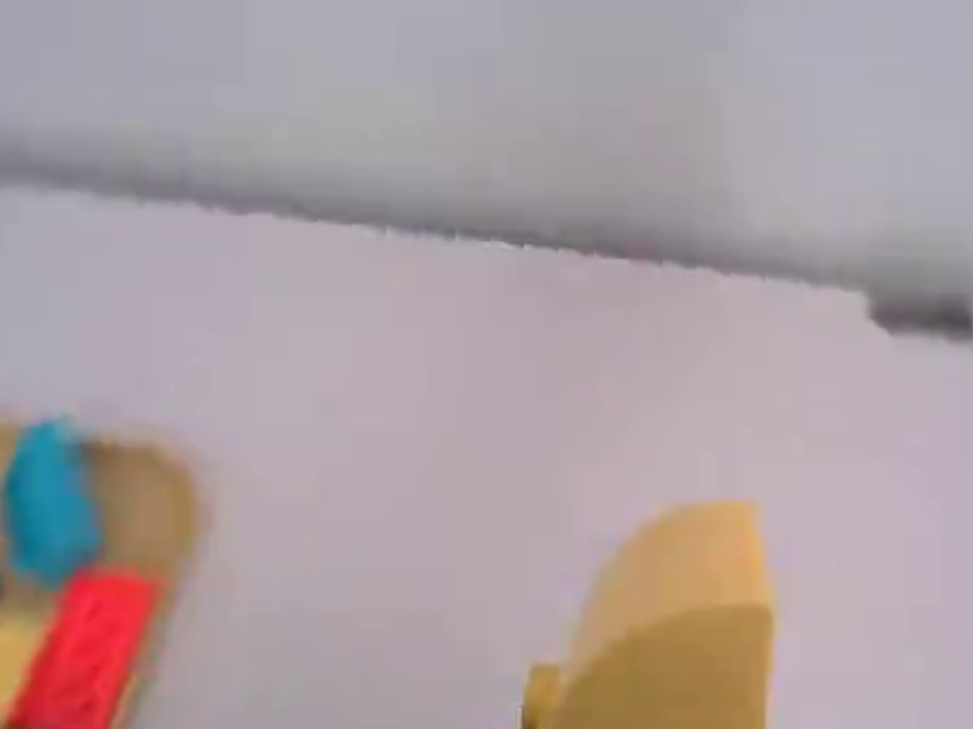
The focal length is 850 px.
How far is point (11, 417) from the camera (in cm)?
38.0
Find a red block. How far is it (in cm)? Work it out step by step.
Location: (78, 676)
Endpoints: (47, 642), (128, 672)
Span in pixels = sqrt((128 - 47)**2 + (672 - 642)**2) = 86 px
Real span ~ 3.3 cm
Depth = focal length * real span / span in pixels = 850 * 3.3 / 86 = 32.6 cm
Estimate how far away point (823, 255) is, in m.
0.50
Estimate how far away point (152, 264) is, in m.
0.43
